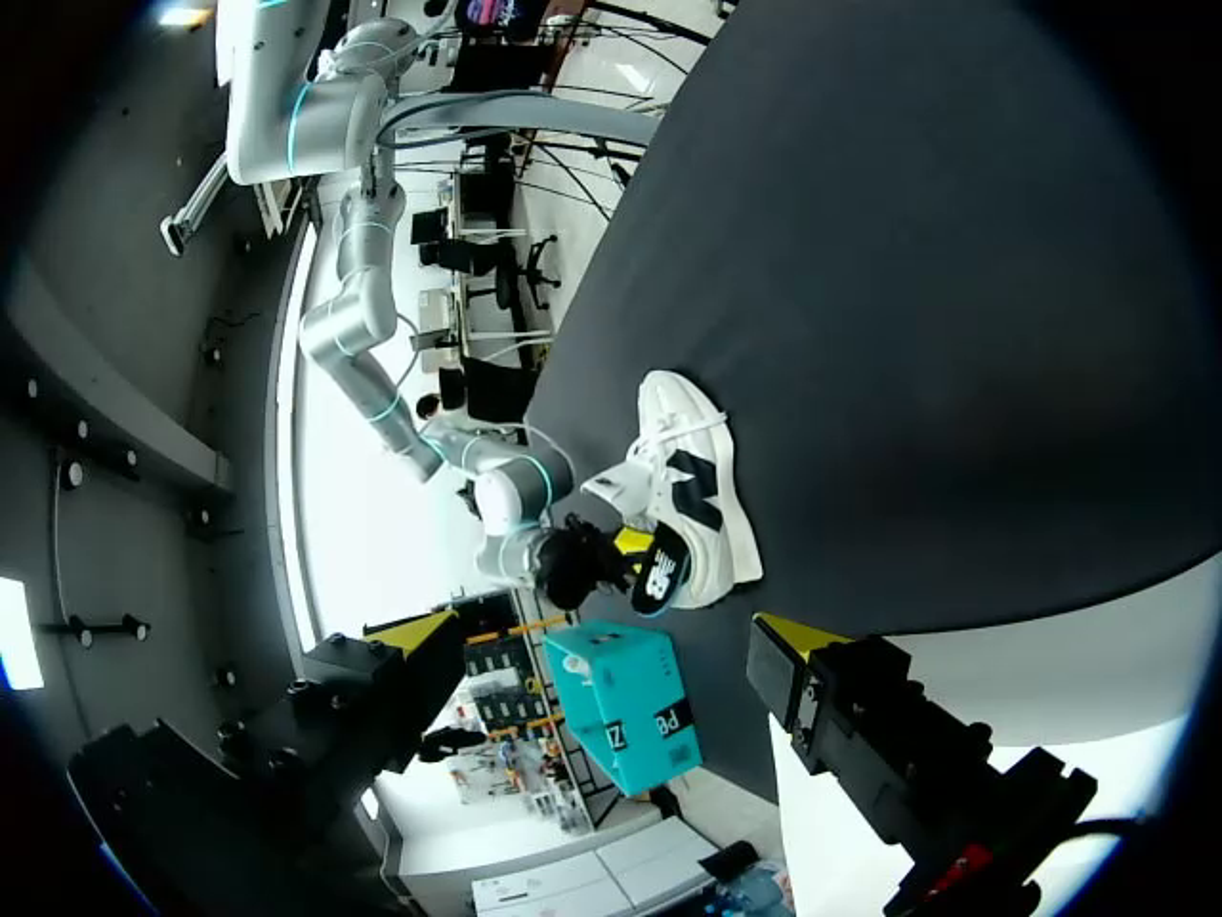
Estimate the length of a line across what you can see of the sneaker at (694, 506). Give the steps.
Real span ~ 20.8 cm
Endpoints: (640, 432), (747, 579)
Apparent span = sqrt((747 - 640)**2 + (579 - 432)**2) = 182 px
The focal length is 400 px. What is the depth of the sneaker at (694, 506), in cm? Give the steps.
Depth = focal length * real span / apparent span = 400 * 20.8 / 182 = 45.7 cm
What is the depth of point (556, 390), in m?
1.007
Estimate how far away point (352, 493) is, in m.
3.009
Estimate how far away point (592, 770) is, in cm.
307.1
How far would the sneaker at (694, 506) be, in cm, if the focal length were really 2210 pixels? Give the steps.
Depth = focal length * real span / apparent span = 2210 * 20.8 / 182 = 252.6 cm
